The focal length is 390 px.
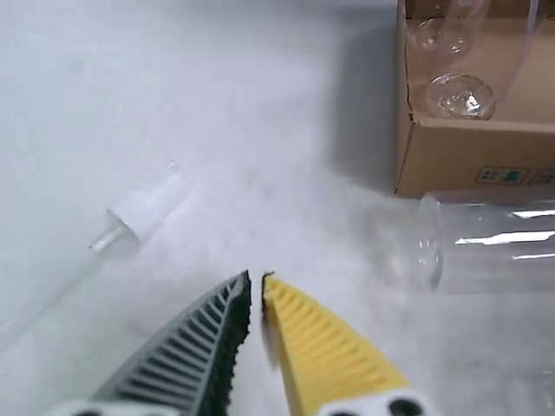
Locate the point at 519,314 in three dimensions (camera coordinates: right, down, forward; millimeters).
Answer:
(106, 46, 173)

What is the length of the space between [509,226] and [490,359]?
0.068 metres

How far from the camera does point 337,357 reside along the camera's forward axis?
3.76 inches

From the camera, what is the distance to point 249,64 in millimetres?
299

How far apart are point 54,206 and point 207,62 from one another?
0.507 ft

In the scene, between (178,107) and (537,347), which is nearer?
(537,347)

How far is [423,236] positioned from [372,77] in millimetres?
130

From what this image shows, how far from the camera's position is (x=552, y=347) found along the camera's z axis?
164 mm

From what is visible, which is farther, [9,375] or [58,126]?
[58,126]

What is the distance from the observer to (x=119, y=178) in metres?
0.244

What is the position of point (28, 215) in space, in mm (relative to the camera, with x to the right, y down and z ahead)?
(-149, 4, 235)

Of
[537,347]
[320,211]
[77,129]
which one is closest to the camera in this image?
[537,347]

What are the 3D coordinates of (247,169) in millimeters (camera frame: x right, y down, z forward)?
(-19, -24, 238)

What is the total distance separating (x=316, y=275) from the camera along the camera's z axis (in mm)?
194

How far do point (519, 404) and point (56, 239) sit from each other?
9.38 inches

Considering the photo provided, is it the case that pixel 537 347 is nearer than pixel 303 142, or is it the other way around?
pixel 537 347

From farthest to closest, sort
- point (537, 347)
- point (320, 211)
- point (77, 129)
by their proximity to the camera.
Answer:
point (77, 129), point (320, 211), point (537, 347)

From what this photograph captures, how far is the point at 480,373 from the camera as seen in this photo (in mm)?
162

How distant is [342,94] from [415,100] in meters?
0.048

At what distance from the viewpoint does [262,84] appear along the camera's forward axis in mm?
284

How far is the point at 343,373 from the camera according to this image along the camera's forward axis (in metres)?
0.090

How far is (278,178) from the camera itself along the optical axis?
9.10 inches

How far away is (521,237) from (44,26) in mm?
425
